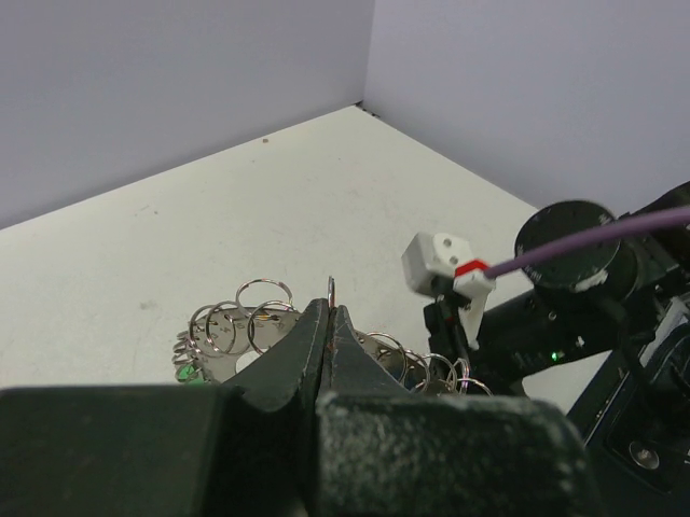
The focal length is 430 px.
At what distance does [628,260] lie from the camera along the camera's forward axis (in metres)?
0.243

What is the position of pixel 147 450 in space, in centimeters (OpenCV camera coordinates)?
(-1.4, 1.4, 3.1)

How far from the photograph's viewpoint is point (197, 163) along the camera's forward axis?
764 millimetres

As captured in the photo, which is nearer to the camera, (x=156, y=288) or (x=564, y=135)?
(x=156, y=288)

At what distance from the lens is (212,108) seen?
2.464 ft

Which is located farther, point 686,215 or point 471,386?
point 471,386

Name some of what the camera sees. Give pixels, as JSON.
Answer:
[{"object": "keyring", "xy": [239, 323]}]

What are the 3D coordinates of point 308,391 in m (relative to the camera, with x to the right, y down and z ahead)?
(-0.006, 0.023, 0.077)

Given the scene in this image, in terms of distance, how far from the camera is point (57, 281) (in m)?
0.553

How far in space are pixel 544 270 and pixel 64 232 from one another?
64.7 cm

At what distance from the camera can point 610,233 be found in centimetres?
20.9

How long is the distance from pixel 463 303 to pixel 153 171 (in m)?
0.649

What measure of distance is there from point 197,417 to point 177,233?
0.648 metres

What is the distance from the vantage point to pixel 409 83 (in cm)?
90.2

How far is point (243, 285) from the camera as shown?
0.567 metres

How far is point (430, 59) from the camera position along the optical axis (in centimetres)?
84.1

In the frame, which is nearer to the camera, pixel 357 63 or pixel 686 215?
pixel 686 215

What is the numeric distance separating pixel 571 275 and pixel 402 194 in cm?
52.5
